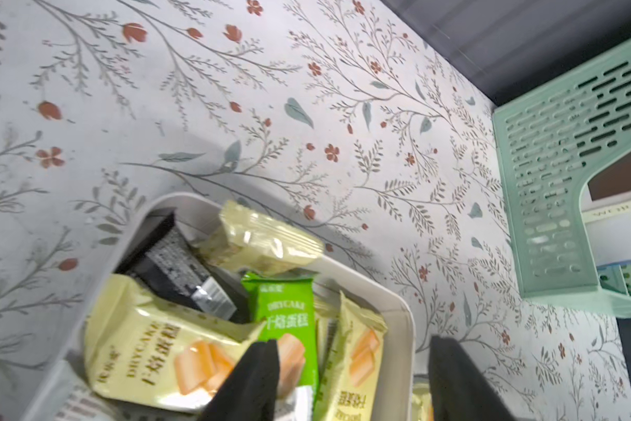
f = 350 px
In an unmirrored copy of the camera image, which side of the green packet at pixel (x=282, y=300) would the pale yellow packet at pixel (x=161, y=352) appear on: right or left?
Left
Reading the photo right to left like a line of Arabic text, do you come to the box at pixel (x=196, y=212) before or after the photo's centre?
After
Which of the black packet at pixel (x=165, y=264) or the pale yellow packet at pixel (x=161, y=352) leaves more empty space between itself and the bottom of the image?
The black packet
